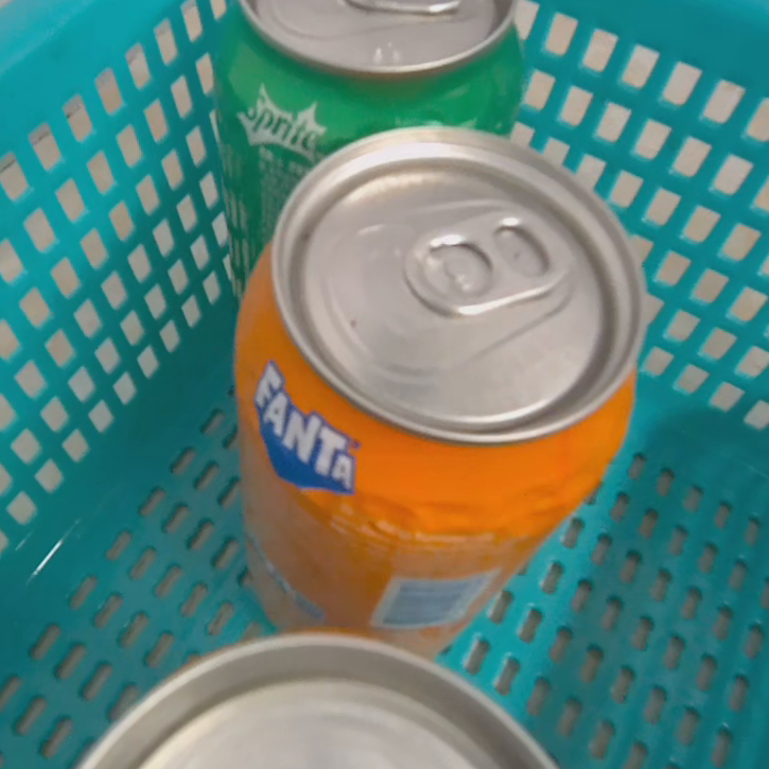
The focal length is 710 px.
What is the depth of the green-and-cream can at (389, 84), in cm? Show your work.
Real span ~ 5.9 cm
Edges: (218, 95), (522, 76)
Span in pixels = sqrt((522 - 218)**2 + (95 - 76)**2) = 305 px
Depth = focal length * real span / span in pixels = 710 * 5.9 / 305 = 13.7 cm
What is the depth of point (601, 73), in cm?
16.4
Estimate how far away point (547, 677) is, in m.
0.183
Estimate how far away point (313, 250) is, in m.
0.098
